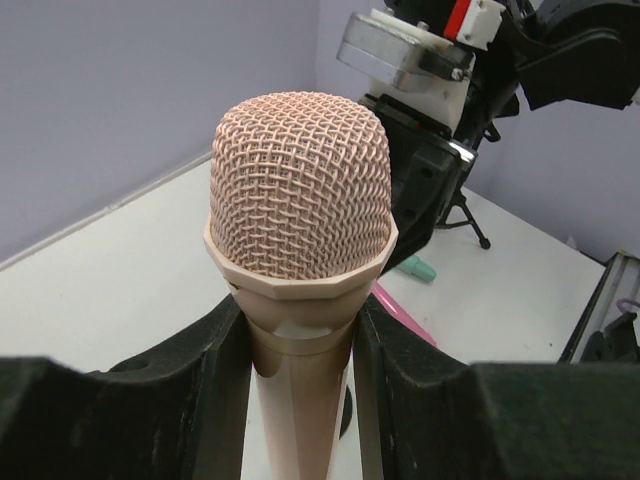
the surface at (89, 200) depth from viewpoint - 671 millimeters.
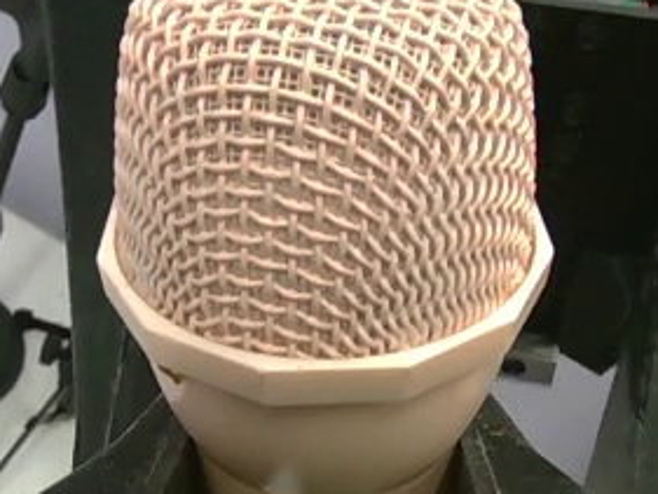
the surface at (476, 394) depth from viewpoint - 101 millimeters.
